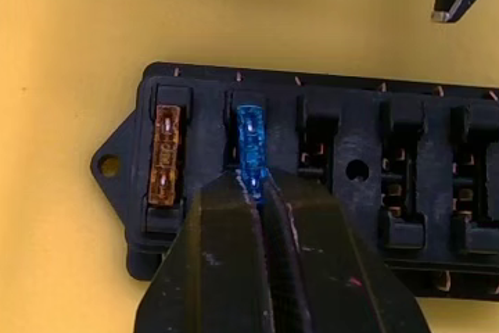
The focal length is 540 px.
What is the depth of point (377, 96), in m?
0.111
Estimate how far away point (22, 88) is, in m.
0.129
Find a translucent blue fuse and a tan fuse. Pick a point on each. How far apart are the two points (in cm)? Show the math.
Translucent blue fuse: pixel (251, 118), depth: about 10.6 cm
Tan fuse: pixel (168, 132), depth: about 10.5 cm
Offset across the image: about 1.6 cm
Depth offset = 10.6 - 10.5 = 0.1 cm
Distance = sqrt(offset across the image^2 + depth offset^2) = sqrt(1.6^2 + 0.1^2) = 1.6 cm
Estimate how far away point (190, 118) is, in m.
0.107
